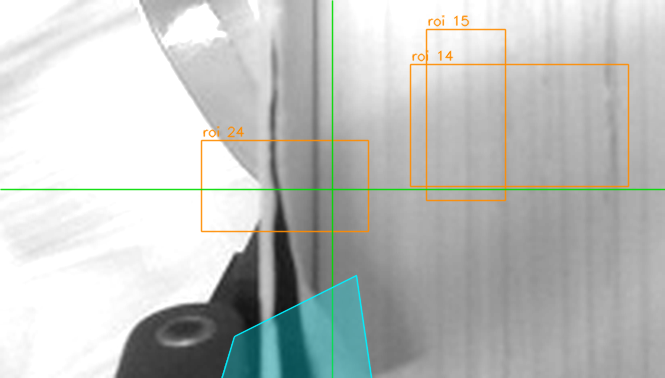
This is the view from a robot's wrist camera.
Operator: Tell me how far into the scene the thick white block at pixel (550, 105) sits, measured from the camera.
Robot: 6.3 cm
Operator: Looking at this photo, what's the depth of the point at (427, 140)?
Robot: 6.6 cm
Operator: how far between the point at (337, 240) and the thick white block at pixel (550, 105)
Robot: 2.4 cm
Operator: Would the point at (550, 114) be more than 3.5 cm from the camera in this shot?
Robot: Yes
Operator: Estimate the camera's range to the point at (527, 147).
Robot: 6.4 cm
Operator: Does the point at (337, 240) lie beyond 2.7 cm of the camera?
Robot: Yes
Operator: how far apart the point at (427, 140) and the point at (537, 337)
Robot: 2.1 cm
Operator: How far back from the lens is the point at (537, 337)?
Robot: 6.5 cm
